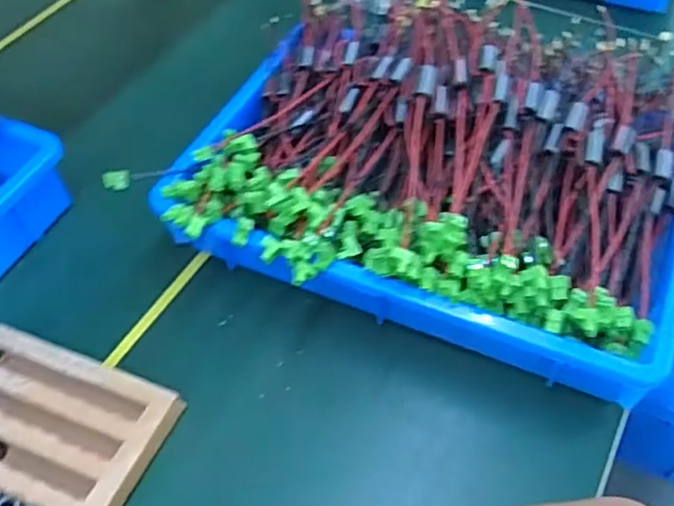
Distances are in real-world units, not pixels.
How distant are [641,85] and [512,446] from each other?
1.107 feet

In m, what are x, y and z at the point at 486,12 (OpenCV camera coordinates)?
(0.145, -0.230, 0.613)

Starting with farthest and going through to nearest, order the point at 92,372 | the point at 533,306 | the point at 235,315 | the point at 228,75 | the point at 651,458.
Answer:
the point at 651,458, the point at 228,75, the point at 235,315, the point at 92,372, the point at 533,306

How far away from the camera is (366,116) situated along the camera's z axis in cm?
55.7

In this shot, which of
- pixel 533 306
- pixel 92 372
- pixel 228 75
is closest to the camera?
pixel 533 306

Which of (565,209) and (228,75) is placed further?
(228,75)

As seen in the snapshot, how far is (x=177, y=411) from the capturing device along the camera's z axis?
51.6cm

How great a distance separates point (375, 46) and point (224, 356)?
31.8 centimetres

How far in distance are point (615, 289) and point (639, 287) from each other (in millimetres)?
17

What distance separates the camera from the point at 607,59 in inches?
22.43

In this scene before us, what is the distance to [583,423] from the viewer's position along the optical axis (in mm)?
485

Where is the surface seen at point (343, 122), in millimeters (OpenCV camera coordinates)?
(7, -113, 560)

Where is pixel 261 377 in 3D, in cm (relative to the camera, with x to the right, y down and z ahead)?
(-6.2, 10.4, 53.3)

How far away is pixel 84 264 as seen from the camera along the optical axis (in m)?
0.610

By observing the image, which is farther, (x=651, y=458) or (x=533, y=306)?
(x=651, y=458)

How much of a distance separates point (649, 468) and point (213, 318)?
89.1 centimetres

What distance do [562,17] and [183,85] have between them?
0.428 metres

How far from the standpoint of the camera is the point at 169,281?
0.598 m

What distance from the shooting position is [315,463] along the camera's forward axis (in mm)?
495

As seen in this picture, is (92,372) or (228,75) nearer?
(92,372)

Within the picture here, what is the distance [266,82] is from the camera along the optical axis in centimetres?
63.6

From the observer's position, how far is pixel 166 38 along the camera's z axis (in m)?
0.821

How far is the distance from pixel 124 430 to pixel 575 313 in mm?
344
